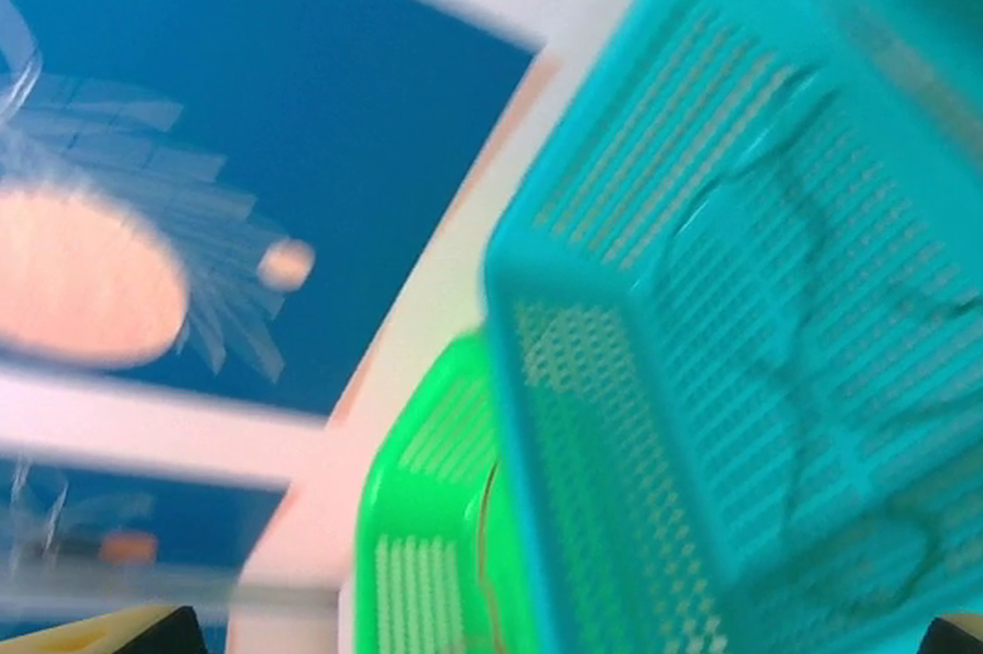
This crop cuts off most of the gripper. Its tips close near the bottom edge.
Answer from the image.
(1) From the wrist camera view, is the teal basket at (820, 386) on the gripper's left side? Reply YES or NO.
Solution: NO
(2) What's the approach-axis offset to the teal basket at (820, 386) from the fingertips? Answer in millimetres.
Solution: 251
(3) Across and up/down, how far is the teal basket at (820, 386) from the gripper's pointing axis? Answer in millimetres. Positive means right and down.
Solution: (130, 88)
